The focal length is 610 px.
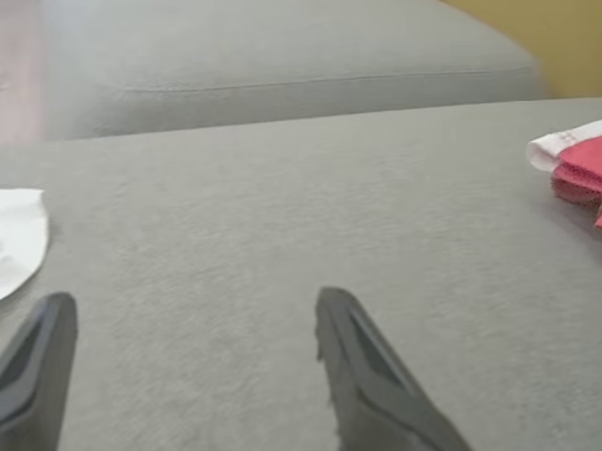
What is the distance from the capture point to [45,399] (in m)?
0.076

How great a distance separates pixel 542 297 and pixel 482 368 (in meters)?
0.059

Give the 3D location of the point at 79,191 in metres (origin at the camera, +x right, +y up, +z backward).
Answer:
(-0.123, 0.020, -0.325)

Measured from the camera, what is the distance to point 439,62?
714mm

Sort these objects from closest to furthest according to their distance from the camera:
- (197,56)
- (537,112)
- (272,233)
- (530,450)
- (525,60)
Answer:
(530,450) < (272,233) < (537,112) < (197,56) < (525,60)

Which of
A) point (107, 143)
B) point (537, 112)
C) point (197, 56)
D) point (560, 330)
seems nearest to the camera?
point (560, 330)

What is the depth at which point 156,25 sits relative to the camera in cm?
68.6

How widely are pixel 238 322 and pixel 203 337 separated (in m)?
0.016

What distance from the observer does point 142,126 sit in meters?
0.593

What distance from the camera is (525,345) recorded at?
25.6 centimetres

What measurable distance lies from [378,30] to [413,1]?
0.182m

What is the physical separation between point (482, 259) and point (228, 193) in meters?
0.131

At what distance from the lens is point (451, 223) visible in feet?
1.066

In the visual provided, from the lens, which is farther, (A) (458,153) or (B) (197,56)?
(B) (197,56)

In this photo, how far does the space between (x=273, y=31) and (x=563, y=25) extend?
36.9 cm

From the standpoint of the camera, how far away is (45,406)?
7.6cm

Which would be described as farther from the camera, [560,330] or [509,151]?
[509,151]

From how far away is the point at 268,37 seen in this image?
68.2 centimetres

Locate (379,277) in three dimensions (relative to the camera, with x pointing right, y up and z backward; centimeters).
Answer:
(3.4, -2.3, -28.1)

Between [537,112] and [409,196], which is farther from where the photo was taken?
[537,112]

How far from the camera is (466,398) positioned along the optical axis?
9.05 inches

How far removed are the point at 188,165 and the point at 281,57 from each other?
330 mm

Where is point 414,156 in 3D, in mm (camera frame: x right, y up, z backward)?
(68, 42, -398)
